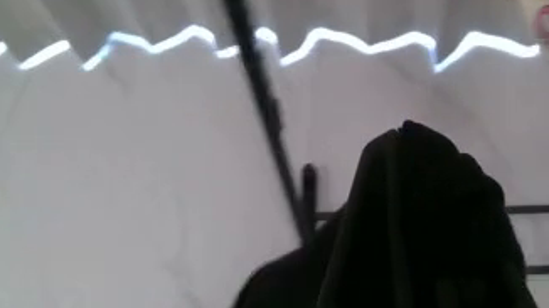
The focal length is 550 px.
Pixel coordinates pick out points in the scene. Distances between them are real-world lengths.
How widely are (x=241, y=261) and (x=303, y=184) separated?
226 mm

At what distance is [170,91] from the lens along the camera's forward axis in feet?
5.014

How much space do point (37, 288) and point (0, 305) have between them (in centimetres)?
8.2

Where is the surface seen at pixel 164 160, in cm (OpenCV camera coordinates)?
(-26.7, 1.9, 142.3)

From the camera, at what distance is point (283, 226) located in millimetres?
1281

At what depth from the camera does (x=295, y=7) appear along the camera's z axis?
5.059ft

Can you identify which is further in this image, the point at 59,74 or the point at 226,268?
the point at 59,74

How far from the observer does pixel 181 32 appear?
64.11 inches

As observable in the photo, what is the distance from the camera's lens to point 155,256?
1.297 m

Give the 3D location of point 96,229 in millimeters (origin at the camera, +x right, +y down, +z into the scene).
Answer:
(-407, 179, 1353)

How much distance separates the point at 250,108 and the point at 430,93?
47.3 centimetres

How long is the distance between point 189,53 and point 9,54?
1.675 feet

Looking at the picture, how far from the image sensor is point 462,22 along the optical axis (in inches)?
58.53

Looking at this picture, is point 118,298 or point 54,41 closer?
point 118,298

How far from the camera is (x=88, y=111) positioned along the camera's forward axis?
5.025 feet

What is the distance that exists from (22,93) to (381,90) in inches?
38.03

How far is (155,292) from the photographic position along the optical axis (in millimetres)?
1252

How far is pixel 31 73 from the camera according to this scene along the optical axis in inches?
63.93

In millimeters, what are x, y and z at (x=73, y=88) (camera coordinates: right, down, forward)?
(-533, -175, 1578)

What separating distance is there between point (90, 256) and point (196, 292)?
269 mm
